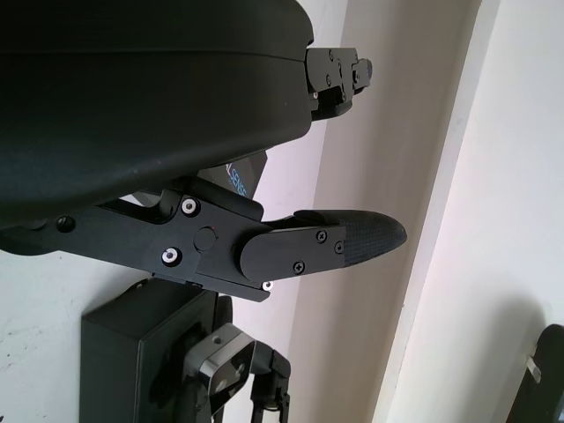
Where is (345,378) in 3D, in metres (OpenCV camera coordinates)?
(0.111, 0.296, 0.598)

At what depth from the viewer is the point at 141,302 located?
190 mm

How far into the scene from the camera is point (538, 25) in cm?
43.8

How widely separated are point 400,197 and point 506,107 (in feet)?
0.603

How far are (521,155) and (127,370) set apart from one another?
0.536 meters

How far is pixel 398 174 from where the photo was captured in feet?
1.635

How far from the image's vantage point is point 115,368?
0.170 meters

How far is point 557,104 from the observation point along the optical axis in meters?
0.456

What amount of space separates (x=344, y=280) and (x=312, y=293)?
5.9 centimetres

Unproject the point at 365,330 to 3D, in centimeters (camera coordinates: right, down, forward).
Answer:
(13.8, 20.2, 56.6)

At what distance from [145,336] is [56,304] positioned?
42 mm

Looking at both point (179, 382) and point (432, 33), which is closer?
point (179, 382)

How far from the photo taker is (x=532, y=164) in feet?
1.569

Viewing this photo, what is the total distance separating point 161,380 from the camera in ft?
0.627

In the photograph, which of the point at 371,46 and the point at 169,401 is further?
the point at 371,46

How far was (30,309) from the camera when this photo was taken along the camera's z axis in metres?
0.145

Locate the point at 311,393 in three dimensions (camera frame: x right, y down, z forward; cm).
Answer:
(5.5, 33.6, 62.4)

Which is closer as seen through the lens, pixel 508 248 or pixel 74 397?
pixel 74 397

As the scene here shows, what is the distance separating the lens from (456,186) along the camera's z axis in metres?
0.501

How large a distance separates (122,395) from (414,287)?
0.442 metres

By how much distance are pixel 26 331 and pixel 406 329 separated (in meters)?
0.509
